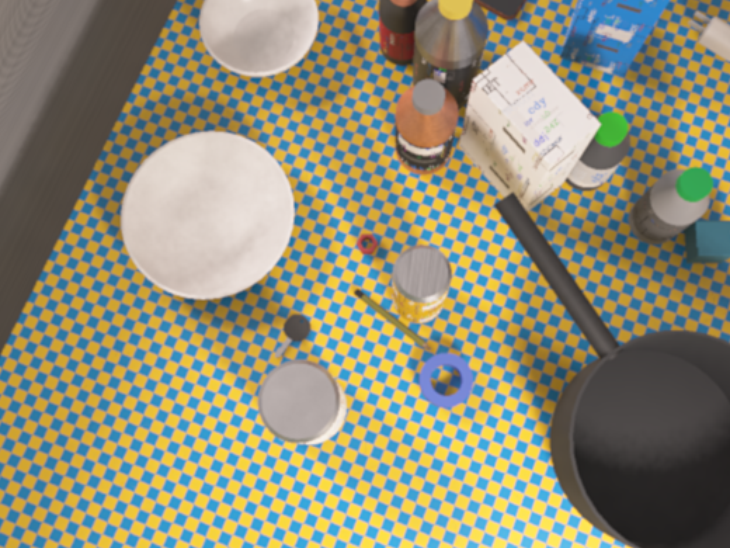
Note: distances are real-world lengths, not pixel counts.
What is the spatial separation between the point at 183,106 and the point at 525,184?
38.6cm

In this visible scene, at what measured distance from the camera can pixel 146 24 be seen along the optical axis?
120.6 cm

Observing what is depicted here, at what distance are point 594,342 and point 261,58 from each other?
0.474 m

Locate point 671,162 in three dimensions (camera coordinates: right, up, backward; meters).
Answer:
(0.329, 0.120, -0.915)

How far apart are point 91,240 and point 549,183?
480mm

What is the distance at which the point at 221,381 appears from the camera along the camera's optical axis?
2.901ft

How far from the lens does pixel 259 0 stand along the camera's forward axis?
3.138 ft

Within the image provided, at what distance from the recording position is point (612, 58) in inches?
35.59

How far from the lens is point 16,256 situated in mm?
1109

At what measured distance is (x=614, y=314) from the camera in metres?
0.885

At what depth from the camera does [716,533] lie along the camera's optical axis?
806 mm

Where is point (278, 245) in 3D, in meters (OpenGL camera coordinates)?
(-0.088, 0.030, -0.883)

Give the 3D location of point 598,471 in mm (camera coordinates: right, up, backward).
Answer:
(231, -194, -851)

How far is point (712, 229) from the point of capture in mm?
862

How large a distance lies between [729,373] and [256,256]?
481 mm

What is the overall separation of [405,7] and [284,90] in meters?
0.175

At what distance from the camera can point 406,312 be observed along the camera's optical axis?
0.839 meters
